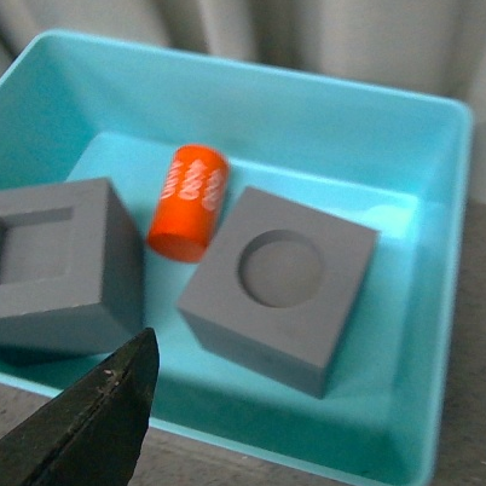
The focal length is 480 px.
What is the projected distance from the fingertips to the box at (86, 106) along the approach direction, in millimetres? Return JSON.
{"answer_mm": 327}
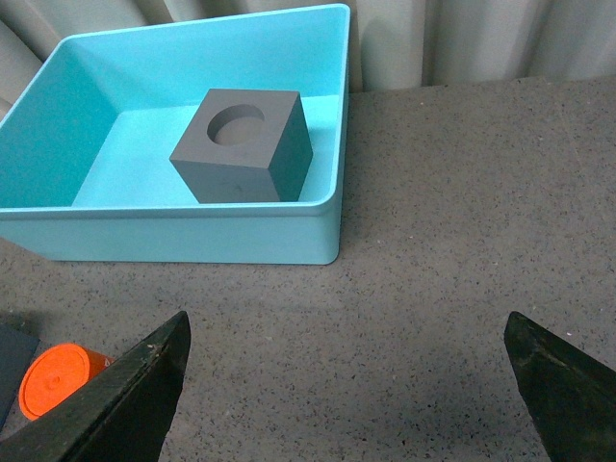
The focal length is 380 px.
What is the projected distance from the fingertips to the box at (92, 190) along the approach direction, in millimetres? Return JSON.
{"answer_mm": 319}
